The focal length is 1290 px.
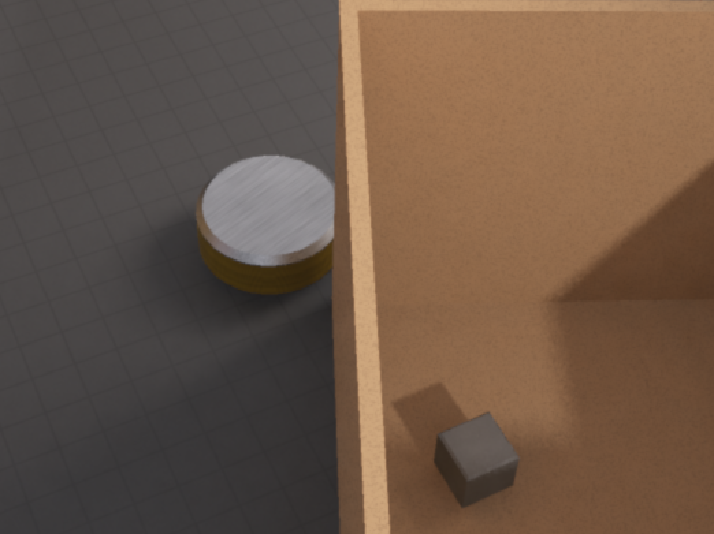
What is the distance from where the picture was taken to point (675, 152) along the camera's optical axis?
2.139ft

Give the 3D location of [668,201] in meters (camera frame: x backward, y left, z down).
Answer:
(-0.681, -0.166, -0.035)

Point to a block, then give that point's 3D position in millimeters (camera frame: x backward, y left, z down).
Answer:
(475, 459), at (-644, -59, 96)

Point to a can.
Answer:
(267,224)

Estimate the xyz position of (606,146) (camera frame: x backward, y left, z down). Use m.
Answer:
(-0.647, -0.126, -0.061)

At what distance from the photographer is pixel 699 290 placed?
74.4cm

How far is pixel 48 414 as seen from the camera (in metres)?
0.693

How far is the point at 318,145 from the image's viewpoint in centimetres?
82.5

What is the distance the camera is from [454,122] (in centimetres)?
62.9

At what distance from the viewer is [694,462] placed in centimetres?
68.1

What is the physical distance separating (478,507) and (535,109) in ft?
0.671

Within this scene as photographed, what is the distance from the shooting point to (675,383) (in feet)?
2.339

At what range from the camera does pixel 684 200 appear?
681 millimetres

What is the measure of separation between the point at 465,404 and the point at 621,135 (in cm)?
16.9
